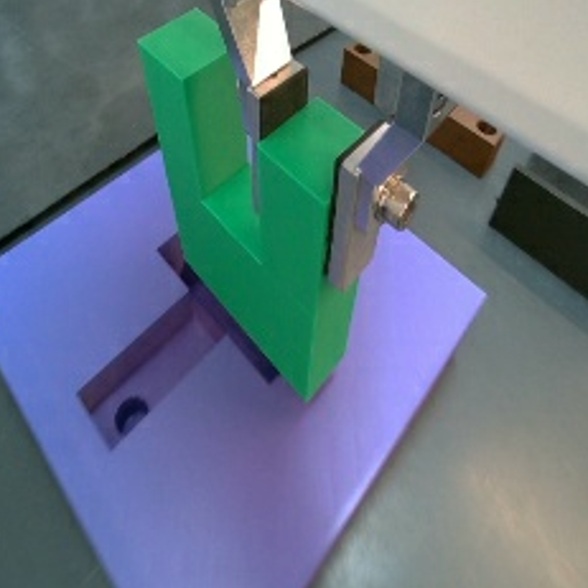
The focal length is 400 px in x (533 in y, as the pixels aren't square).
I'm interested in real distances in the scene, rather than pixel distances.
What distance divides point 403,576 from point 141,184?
253mm

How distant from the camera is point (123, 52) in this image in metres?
0.36

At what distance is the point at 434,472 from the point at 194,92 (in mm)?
214

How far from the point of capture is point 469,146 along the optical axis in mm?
388

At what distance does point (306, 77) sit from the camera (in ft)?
0.46

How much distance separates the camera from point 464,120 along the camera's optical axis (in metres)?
0.39

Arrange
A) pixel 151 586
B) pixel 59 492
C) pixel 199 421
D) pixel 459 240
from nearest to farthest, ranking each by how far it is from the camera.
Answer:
1. pixel 151 586
2. pixel 199 421
3. pixel 59 492
4. pixel 459 240

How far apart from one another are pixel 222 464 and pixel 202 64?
0.440ft

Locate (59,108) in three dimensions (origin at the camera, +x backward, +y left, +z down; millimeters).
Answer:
(-335, 199, -119)

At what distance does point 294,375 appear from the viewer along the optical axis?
194 mm

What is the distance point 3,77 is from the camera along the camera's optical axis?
0.31 meters

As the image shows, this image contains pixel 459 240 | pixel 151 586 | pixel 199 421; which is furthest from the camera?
pixel 459 240

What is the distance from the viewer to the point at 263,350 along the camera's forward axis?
0.21m

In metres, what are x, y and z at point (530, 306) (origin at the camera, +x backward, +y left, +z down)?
(-0.322, -0.190, 0.008)

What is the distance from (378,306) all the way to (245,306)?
0.283ft

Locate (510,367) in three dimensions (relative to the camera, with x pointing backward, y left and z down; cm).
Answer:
(-29.3, -15.8, 4.1)

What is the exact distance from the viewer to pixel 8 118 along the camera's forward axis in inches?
12.36

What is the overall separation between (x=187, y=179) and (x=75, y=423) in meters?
0.11

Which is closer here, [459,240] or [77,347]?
[77,347]

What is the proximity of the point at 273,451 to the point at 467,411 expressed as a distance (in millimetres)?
150

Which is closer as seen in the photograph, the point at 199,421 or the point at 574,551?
the point at 199,421

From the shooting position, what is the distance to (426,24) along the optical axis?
67 mm

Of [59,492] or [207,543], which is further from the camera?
[59,492]
